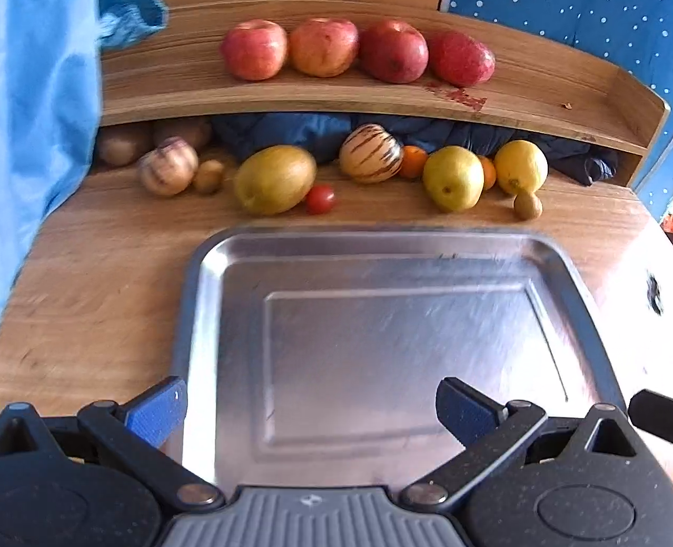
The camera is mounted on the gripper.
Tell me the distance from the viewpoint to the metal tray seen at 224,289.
26.0 cm
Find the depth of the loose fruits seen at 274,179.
28.2 cm
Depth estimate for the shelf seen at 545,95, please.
39.6 cm
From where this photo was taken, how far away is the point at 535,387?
23.5 cm
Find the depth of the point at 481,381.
23.6 cm
